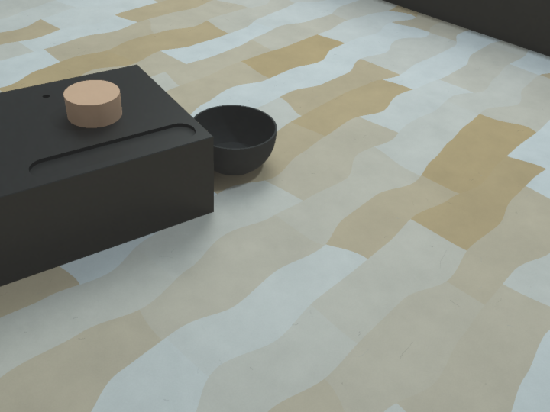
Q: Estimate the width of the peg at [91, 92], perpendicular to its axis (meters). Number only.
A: 0.04
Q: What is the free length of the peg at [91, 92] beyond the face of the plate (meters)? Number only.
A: 0.02
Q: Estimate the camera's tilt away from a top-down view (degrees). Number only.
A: 52
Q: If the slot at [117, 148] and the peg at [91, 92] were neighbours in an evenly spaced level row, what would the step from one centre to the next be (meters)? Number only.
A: 0.06
